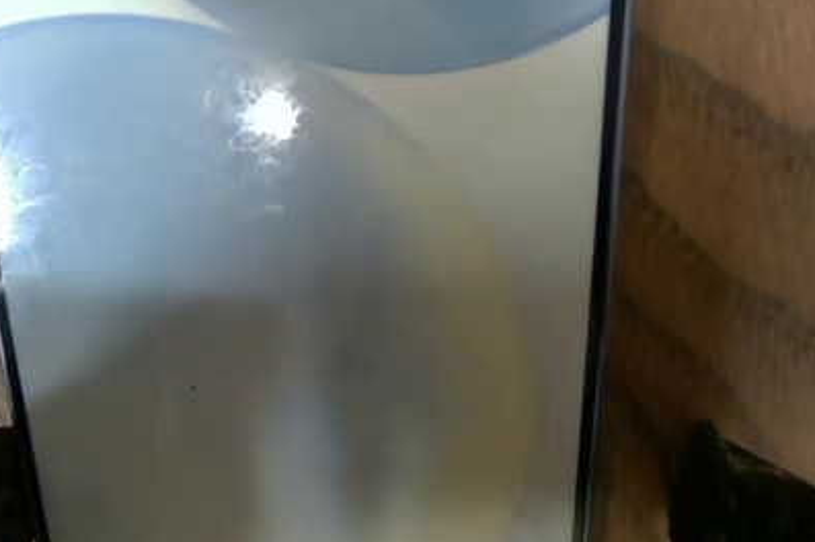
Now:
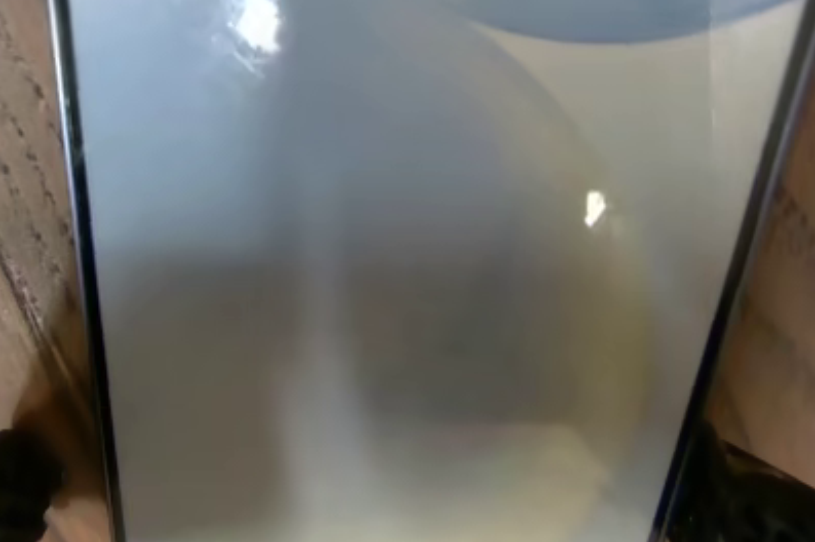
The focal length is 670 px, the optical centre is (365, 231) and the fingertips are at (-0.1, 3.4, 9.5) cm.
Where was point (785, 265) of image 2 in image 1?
[665, 273]
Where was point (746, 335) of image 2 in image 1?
[644, 345]
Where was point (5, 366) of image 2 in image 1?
out of view
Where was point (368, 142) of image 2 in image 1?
[247, 177]
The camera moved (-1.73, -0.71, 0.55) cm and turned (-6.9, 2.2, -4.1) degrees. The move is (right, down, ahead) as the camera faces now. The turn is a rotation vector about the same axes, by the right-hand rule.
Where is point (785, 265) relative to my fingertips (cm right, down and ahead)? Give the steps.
In image 1: (665, 273)
Lens distortion: small
With the camera's turn undone = (665, 273) rotated by (6.9, -2.2, 4.1) degrees = (633, 212)
Disparity in x = 633 - 785 = -152 px
Pixels from centre = 633 - 365 = 268 px
Depth = (focal length * move right - pixels from centre * move ahead) / disparity = (670 * (-1.73) - 268 * 0.55) / (-152) = (-1159.1 - 147.4) / (-152) = -1306.5 / (-152) = 8.6 cm
Right of the camera = (x - centre x) * depth / focal length = (785 - 365) * 8.6 / 670 = 5.4 cm
Down from the camera = (y - centre y) * depth / focal length = (265 - 231) * 8.6 / 670 = 0.4 cm
From the fingertips = (right, down, depth) - fingertips = (5.4, 0.4, 8.6) - (-0.1, 3.4, 9.5) = (5.5, -3.0, -0.9) cm
Would the fingertips close on that exact spot? no
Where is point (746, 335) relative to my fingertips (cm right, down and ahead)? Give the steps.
In image 1: (644, 345)
Lens distortion: small
With the camera's turn undone = (644, 345) rotated by (6.9, -2.2, 4.1) degrees = (605, 280)
Disparity in x = 605 - 746 = -141 px
Pixels from centre = 605 - 365 = 240 px
Depth = (focal length * move right - pixels from centre * move ahead) / disparity = (670 * (-1.73) - 240 * 0.55) / (-141) = (-1159.1 - 132) / (-141) = -1291.1 / (-141) = 9.2 cm
Right of the camera = (x - centre x) * depth / focal length = (746 - 365) * 9.2 / 670 = 5.2 cm
Down from the camera = (y - centre y) * depth / focal length = (335 - 231) * 9.2 / 670 = 1.4 cm
From the fingertips = (right, down, depth) - fingertips = (5.2, 1.4, 9.2) - (-0.1, 3.4, 9.5) = (5.3, -2.0, -0.3) cm
Would the fingertips close on that exact spot? no
